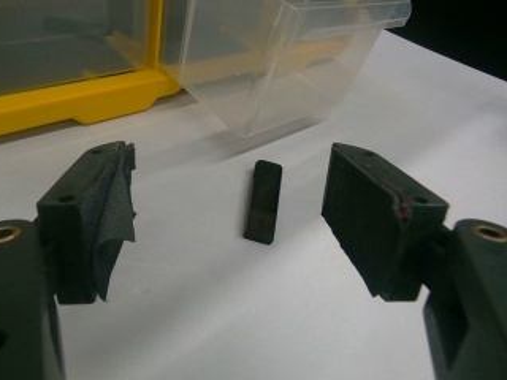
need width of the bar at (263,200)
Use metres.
Around 0.018 m
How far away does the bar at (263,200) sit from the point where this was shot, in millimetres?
Around 200 mm
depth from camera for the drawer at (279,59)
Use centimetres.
Around 17.8 cm
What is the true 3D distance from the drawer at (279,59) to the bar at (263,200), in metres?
Around 0.077 m
